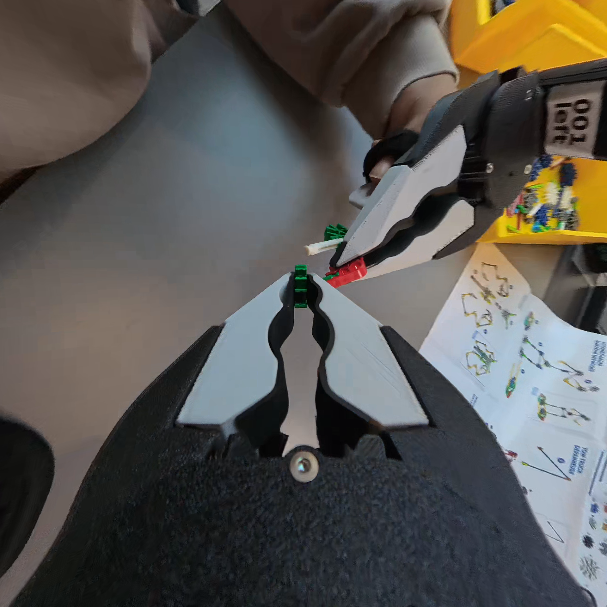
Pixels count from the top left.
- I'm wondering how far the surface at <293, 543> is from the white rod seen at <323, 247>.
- 13.3 cm
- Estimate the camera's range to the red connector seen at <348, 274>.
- 14.4 cm
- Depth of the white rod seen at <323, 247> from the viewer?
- 15.2 cm
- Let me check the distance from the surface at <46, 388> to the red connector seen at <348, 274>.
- 23.7 cm
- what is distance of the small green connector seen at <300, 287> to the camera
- 13.5 cm
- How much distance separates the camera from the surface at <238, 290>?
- 24.3 cm
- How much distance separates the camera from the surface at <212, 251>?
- 23.4 cm
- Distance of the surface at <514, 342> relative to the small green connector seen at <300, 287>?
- 42.2 cm
